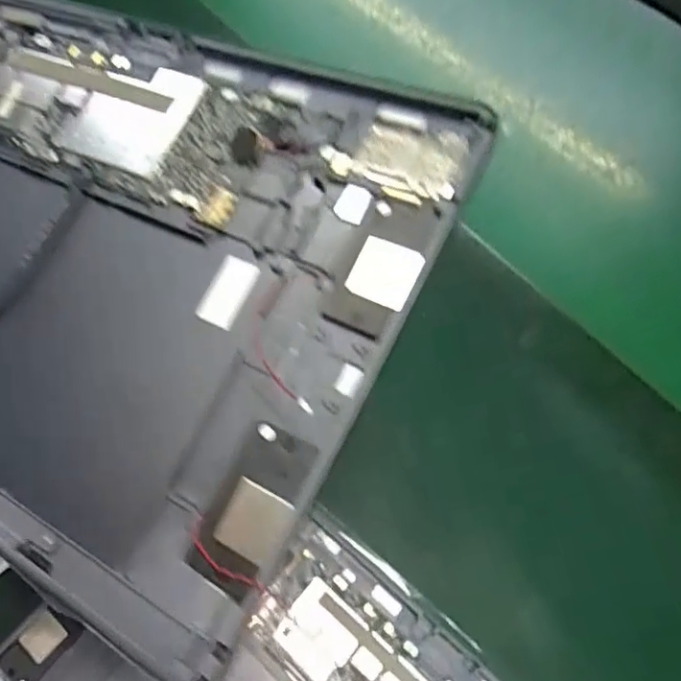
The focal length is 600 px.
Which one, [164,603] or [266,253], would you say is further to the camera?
[266,253]

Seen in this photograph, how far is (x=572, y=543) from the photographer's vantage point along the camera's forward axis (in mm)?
369

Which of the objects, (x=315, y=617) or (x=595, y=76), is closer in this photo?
(x=315, y=617)

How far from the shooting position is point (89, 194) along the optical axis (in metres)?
0.183

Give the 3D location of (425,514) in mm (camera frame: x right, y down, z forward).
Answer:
(46, 106, 387)

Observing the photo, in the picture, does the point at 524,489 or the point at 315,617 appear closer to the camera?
the point at 315,617

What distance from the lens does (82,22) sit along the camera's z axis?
0.200 meters

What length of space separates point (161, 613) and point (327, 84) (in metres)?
0.156

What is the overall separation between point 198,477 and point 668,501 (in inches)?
11.52

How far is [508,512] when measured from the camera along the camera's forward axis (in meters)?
0.379

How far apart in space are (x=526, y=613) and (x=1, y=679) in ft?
0.919

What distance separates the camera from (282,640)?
0.261 meters

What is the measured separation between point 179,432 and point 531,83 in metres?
0.745

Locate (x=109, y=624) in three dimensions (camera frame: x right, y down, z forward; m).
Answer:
(-0.057, 0.069, 0.139)

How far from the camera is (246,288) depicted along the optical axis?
0.555 ft

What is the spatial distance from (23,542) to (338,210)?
125 millimetres

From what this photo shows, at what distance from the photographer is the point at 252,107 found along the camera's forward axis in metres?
0.186

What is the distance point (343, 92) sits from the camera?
0.183 metres

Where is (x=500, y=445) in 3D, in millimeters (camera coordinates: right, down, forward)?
(88, 61, 380)

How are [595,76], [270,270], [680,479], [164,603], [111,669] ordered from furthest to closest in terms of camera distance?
[595,76]
[680,479]
[111,669]
[270,270]
[164,603]

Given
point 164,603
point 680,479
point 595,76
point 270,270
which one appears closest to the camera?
point 164,603

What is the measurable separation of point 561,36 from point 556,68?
0.035 metres

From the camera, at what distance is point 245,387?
0.521ft
